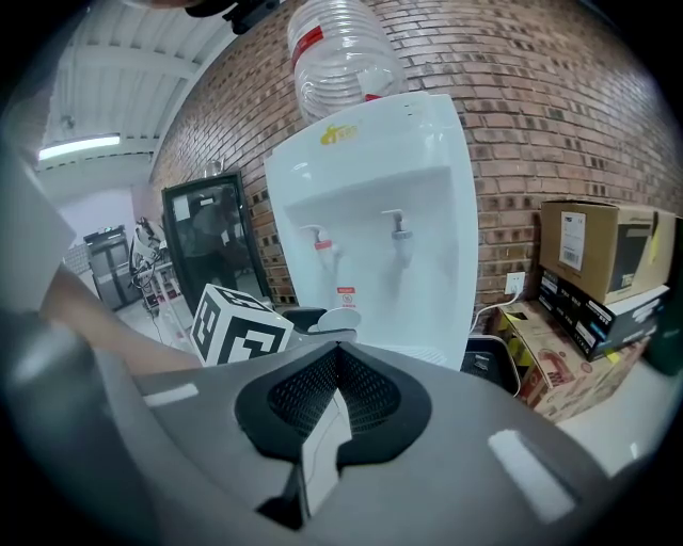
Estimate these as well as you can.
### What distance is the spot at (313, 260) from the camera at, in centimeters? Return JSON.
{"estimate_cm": 25.5}

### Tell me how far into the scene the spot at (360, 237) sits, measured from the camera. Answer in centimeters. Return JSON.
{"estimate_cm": 21.0}

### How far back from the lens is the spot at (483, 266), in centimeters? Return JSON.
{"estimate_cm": 48.3}

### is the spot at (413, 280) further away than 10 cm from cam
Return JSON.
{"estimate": true}

